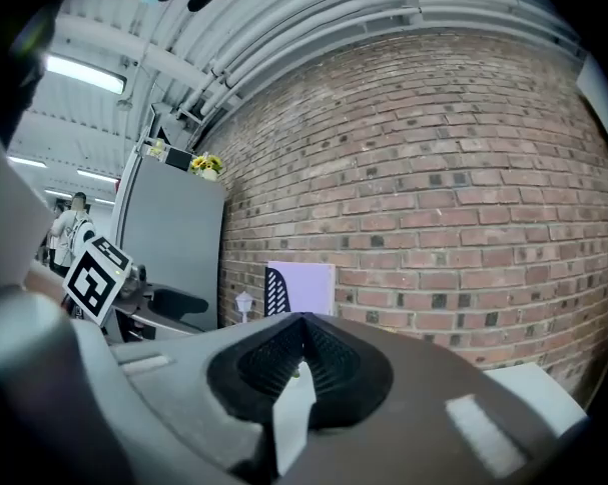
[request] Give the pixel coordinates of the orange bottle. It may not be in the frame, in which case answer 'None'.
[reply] None
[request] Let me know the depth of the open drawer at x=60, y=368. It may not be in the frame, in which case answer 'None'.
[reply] None
